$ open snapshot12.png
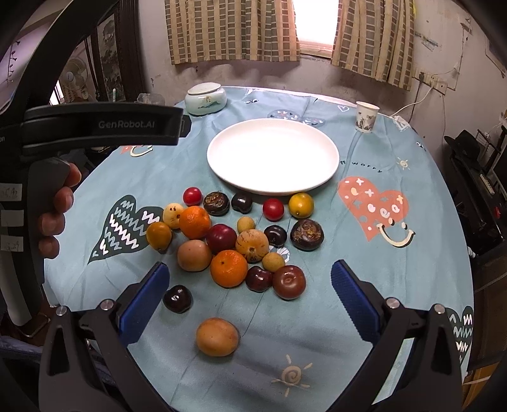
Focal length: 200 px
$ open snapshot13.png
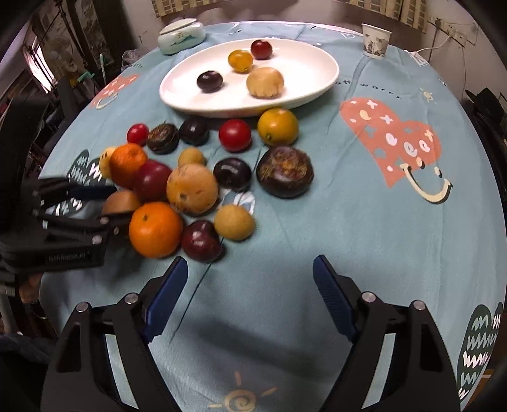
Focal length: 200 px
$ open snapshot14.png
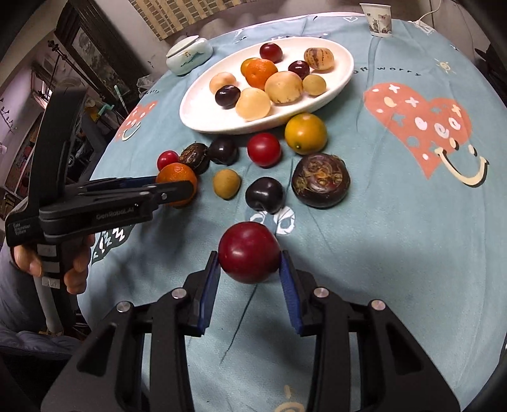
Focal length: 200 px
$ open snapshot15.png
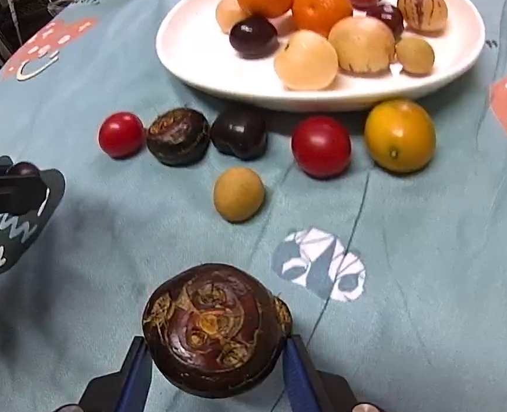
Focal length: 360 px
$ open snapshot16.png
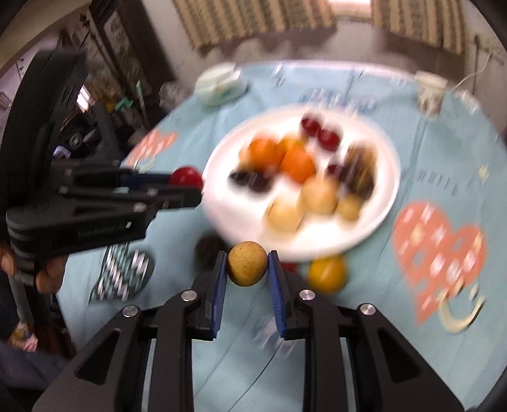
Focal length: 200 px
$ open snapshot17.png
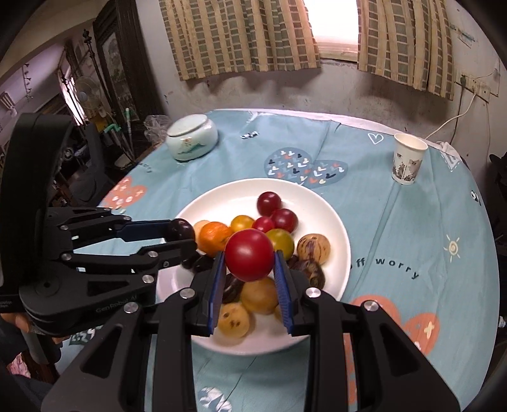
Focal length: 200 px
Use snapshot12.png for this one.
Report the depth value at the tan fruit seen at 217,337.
The picture puts the tan fruit seen at 217,337 at a depth of 6.3in.
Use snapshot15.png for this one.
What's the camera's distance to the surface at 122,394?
The estimated depth of the surface at 122,394 from the camera is 3.0in.
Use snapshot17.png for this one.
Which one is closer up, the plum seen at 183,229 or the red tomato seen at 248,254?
Measured from the camera, the closer of the plum seen at 183,229 and the red tomato seen at 248,254 is the red tomato.
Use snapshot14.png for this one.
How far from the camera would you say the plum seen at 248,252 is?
The distance between the lens and the plum seen at 248,252 is 4.1in.
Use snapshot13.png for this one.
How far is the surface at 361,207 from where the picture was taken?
The surface at 361,207 sits 5.7in from the camera.
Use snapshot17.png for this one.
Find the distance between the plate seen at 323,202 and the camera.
Measured from the camera, the plate seen at 323,202 is 10.0in away.
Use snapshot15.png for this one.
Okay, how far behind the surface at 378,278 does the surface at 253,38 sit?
The surface at 253,38 sits deeper in the scene than the surface at 378,278, by 3.3in.
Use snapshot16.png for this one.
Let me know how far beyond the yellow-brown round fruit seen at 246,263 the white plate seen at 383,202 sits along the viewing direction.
How much farther the white plate seen at 383,202 is than the yellow-brown round fruit seen at 246,263 from the camera: 2.8in.
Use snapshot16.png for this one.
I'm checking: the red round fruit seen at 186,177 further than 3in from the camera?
Yes.
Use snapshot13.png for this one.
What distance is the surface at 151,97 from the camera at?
From the look of it, the surface at 151,97 is 10.3in from the camera.
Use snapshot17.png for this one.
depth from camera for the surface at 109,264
From where the picture was taken, the surface at 109,264 is about 3.4in away.
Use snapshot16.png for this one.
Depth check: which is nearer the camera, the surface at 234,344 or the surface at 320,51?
The nearer to the camera, of the surface at 234,344 and the surface at 320,51, is the surface at 234,344.
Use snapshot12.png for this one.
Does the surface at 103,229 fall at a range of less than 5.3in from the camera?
No.
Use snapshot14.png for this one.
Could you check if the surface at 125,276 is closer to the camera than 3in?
No.
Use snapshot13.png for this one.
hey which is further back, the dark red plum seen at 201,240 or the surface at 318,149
Of the dark red plum seen at 201,240 and the surface at 318,149, the one farther from the camera is the surface at 318,149.
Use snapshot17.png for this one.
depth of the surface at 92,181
The z-distance from the camera to the surface at 92,181 is 57.2in.
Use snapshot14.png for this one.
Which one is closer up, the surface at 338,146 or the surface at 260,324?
In the comparison between the surface at 338,146 and the surface at 260,324, the closer to the camera is the surface at 260,324.
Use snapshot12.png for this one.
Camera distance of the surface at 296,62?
The surface at 296,62 appears at a camera distance of 35.2in.
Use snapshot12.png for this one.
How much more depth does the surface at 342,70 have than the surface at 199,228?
The camera's distance to the surface at 342,70 is greater than its distance to the surface at 199,228 by 22.5in.
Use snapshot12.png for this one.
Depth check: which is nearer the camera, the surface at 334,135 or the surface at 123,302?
Checking the surface at 334,135 against the surface at 123,302, the one with less depth is the surface at 123,302.
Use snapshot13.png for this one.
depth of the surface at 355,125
The surface at 355,125 lies at roughly 7.1in from the camera.
